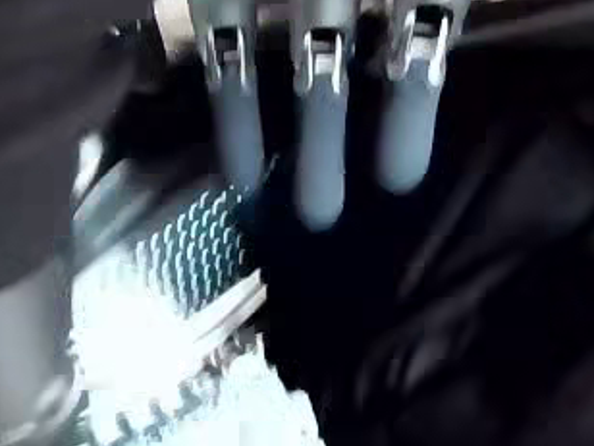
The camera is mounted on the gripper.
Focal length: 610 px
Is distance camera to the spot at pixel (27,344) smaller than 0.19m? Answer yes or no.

yes

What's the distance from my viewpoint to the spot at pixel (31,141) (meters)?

0.083m

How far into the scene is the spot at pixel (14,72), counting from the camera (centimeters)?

7.4cm

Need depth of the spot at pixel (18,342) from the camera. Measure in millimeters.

129mm

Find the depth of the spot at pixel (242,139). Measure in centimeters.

15.6cm

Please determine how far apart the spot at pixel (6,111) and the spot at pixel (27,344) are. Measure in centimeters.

7.2cm

